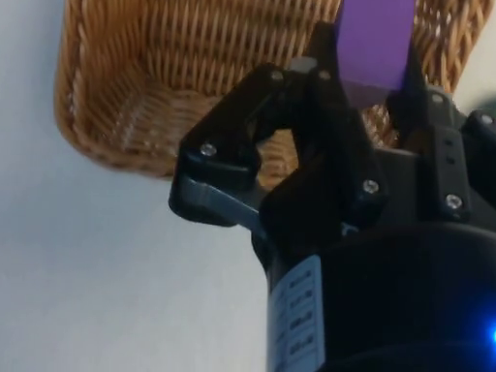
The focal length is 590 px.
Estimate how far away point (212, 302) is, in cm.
45.7
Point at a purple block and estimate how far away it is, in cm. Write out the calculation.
Position in the image: (376, 43)
Edges: (336, 38), (408, 53)
Span in pixels = √((408 - 336)² + (53 - 38)²) = 74 px
Real span ≈ 2.7 cm
Distance from the camera = focal length × real span / span in pixels = 590 × 2.7 / 74 = 21.5 cm
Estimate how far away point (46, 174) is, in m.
0.40
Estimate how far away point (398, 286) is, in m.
0.11
